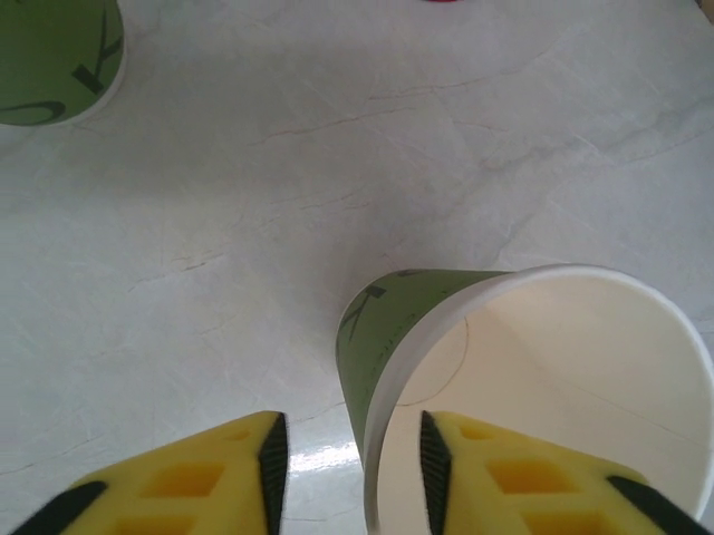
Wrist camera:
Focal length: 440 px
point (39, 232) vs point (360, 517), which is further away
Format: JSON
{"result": "point (360, 517)"}
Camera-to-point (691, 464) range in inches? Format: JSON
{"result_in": 4.2}
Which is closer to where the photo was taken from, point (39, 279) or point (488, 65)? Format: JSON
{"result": "point (39, 279)"}
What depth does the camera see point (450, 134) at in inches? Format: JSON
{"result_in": 7.7}
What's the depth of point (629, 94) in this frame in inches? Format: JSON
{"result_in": 8.4}
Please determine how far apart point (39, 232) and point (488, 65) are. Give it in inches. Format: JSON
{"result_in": 7.9}
